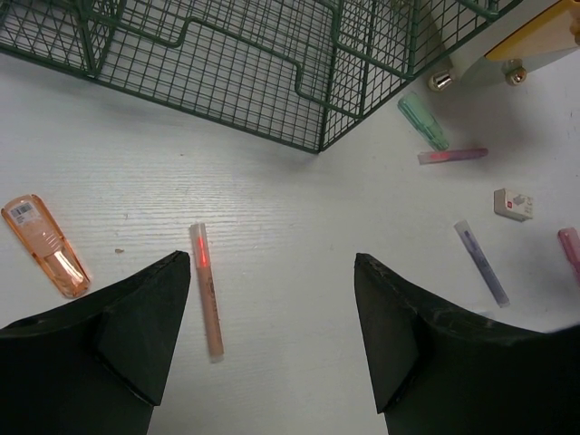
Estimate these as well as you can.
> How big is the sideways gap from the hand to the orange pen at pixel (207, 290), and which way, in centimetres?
left 6.1
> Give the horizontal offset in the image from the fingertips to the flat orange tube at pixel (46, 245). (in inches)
left 6.8
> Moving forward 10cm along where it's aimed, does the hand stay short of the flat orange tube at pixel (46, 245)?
No
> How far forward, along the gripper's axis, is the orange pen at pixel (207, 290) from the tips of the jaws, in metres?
0.066
